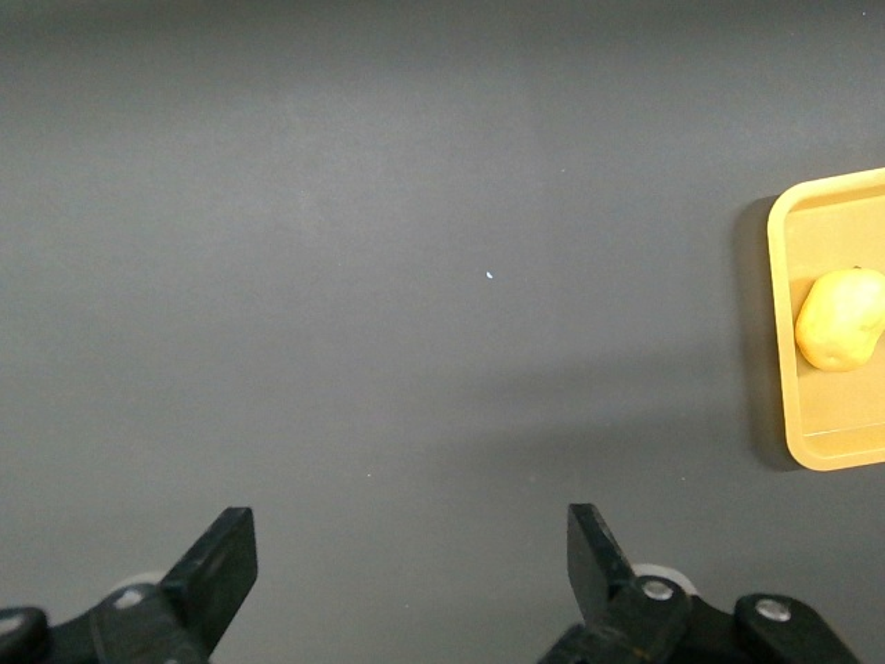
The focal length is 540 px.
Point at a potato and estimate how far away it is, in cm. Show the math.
Position in the image: (840, 318)
Edge pixels: (839, 269), (839, 371)
Apparent span = 371 - 269 = 102 px
Actual span ≈ 8.9 cm
Depth = focal length · actual span / apparent span = 540 · 8.9 / 102 = 47.1 cm
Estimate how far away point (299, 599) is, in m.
0.54
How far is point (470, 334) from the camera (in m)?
0.50
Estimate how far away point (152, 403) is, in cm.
51.4
